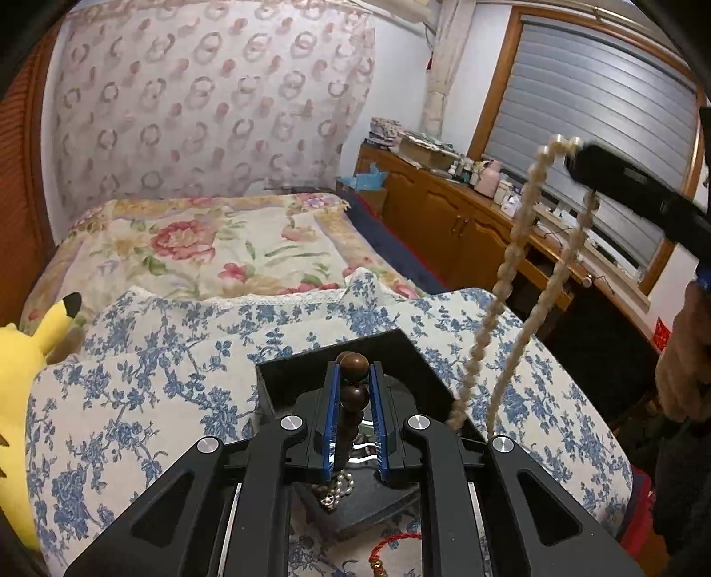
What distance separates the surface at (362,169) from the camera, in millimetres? Approximately 2045 millimetres.
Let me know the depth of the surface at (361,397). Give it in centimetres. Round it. Estimated at 11 centimetres.
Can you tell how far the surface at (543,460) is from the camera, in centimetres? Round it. Depth: 21 centimetres.
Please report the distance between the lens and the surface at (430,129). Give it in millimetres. Its depth is about 1736 millimetres.
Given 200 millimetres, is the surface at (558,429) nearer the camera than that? No
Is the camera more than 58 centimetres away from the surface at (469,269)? Yes
